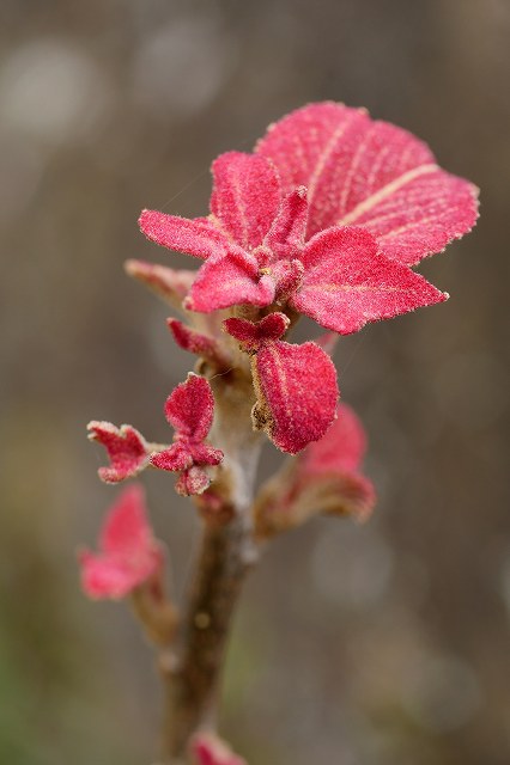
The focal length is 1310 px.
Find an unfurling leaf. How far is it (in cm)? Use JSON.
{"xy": [189, 435], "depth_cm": 16.5}
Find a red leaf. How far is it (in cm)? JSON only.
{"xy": [370, 178], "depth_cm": 18.2}
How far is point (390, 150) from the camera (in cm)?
18.6
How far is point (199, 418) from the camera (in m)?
0.165
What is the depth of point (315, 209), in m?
0.181
